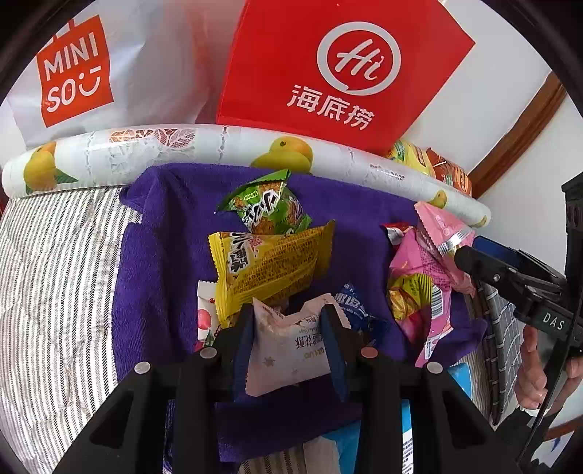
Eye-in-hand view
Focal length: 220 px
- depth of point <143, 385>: 53 millimeters
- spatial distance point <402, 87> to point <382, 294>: 223 millimeters
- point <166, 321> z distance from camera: 120 millimeters
